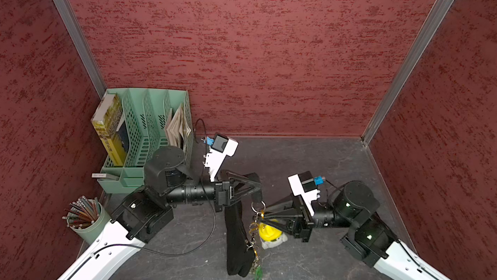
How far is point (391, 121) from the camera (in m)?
1.097
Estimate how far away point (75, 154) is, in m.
0.899
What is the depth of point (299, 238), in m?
0.543
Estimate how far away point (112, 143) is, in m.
0.986
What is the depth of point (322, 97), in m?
1.097
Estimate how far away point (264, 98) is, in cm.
110.0
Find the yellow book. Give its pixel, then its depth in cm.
(105, 121), 92.2 cm
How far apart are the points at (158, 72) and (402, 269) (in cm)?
97.8
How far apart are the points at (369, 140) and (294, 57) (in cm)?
60.2
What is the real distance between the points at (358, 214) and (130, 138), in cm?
91.8
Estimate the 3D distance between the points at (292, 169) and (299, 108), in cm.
27.7
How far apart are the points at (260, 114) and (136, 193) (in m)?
0.799
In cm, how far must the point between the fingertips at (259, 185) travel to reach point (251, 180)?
2.3
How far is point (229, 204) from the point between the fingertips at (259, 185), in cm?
7.7
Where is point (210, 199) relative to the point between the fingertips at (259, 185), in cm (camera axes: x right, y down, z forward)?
-10.0, 2.4, -3.7
